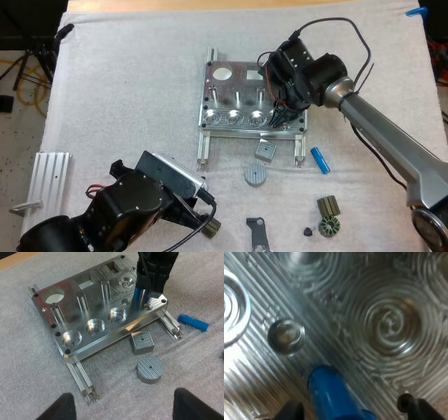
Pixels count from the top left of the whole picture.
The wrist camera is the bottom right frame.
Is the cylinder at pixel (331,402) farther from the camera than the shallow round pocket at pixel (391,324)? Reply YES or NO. NO
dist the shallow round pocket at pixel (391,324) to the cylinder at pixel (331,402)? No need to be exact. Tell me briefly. Roughly 6 centimeters.
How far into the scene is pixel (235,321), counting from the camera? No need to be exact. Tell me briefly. I'd say 16 centimeters.
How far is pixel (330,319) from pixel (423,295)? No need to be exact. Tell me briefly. Approximately 5 centimeters.
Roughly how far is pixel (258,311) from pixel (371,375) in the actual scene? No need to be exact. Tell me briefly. They're about 7 centimeters apart.
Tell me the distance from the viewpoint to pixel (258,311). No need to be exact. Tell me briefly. Its depth is about 16 centimeters.
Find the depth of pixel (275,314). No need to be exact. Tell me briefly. 16 centimeters or so.
